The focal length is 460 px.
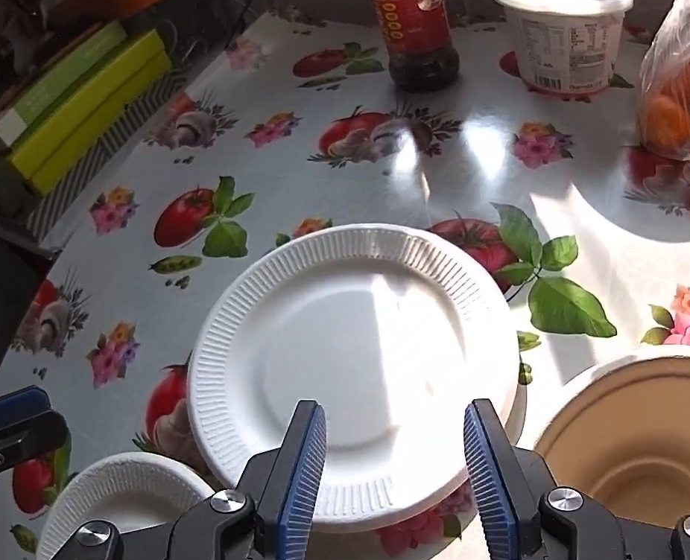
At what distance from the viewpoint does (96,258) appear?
1.330 feet

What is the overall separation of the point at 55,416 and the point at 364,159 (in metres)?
0.280

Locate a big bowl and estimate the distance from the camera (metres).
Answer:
[674, 459], 0.142 metres

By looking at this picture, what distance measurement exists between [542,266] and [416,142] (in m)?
0.154

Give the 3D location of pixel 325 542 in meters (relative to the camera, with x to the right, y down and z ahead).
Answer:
(-0.012, 0.125, 0.193)

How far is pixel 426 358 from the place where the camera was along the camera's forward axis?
0.233 m

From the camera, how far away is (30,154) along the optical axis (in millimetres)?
458

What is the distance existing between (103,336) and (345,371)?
0.219 m

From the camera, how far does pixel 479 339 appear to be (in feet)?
0.733

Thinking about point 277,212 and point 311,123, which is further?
point 311,123

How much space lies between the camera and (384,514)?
0.180 m

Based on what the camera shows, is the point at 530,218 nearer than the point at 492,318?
No

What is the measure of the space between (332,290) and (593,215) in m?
0.168

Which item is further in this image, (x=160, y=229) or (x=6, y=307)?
(x=6, y=307)

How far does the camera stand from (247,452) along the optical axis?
21.8cm

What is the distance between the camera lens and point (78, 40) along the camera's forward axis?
0.512 m

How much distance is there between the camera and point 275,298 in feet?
0.908

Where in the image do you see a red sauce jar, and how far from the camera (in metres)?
[410,13], 0.330 metres

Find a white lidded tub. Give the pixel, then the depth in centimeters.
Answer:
(562, 35), 28.4 centimeters

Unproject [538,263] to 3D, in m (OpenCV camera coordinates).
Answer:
(0.110, -0.010, 0.246)
